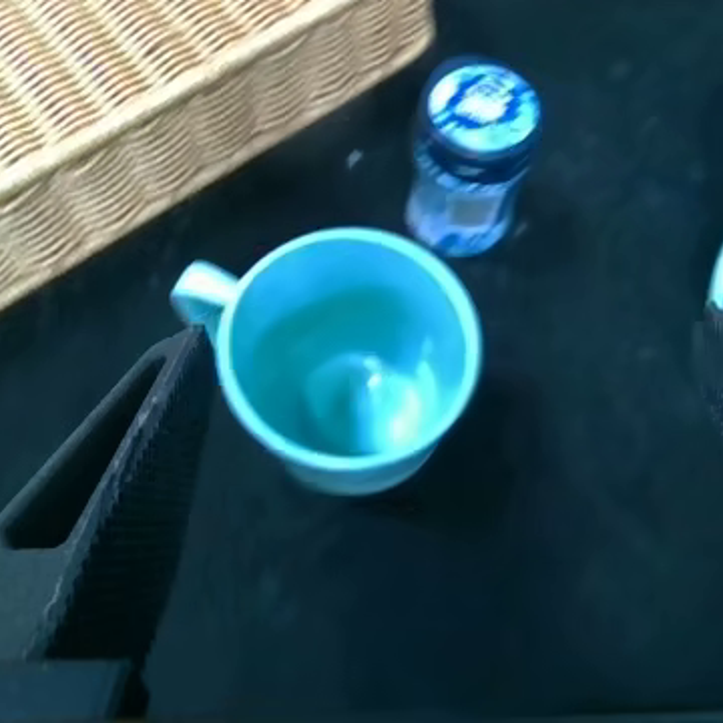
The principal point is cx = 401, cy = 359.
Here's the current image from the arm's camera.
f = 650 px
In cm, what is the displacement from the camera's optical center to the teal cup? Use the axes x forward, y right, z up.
26.8, -2.3, 1.4
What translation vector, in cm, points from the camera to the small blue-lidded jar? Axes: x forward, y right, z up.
24.9, 3.0, 9.9
